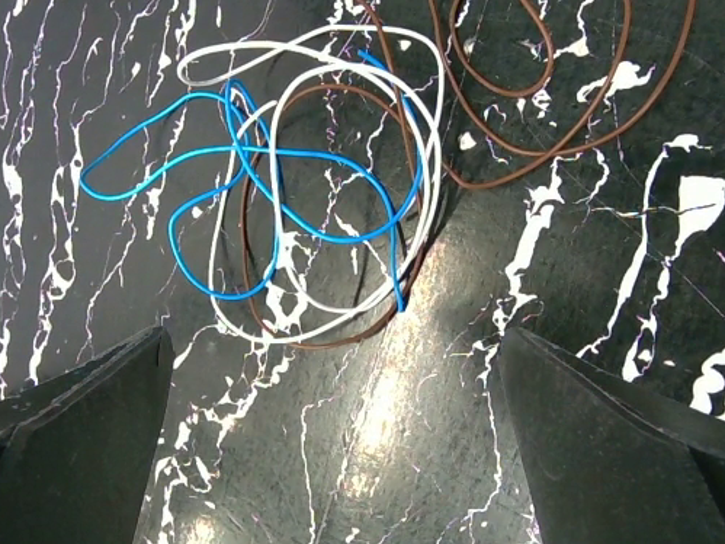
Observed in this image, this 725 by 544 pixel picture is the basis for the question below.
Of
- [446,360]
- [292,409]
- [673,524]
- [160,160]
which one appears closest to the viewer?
[673,524]

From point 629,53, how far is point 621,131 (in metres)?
0.026

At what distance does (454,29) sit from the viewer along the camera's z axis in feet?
0.715

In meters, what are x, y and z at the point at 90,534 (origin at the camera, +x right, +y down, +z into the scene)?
(-0.049, 0.047, 0.099)

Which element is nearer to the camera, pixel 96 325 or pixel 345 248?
pixel 345 248

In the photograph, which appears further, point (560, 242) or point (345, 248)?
point (345, 248)

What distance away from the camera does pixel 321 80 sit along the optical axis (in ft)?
0.803

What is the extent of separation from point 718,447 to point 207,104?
0.257 m

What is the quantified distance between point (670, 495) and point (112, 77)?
32.1 centimetres

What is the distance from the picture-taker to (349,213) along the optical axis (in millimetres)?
239

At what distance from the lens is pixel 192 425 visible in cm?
27.7

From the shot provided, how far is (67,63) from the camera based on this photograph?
323 millimetres

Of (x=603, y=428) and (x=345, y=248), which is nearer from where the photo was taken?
(x=603, y=428)

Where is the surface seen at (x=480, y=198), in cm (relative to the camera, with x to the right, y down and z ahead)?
(4.4, -2.7, 21.4)

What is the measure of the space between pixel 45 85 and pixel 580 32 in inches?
11.81

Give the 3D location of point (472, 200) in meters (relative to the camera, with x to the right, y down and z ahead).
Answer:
(0.041, -0.027, 0.215)

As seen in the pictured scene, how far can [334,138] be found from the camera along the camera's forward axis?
0.793 feet

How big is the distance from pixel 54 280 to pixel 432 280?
23.3 centimetres

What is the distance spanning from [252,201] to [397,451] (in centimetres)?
12.7

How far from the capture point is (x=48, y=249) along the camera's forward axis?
33.0 centimetres

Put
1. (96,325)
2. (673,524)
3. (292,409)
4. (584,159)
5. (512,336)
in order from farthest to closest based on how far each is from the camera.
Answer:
1. (96,325)
2. (292,409)
3. (584,159)
4. (512,336)
5. (673,524)

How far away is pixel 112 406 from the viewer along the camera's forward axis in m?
0.108

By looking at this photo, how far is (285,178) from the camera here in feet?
0.830
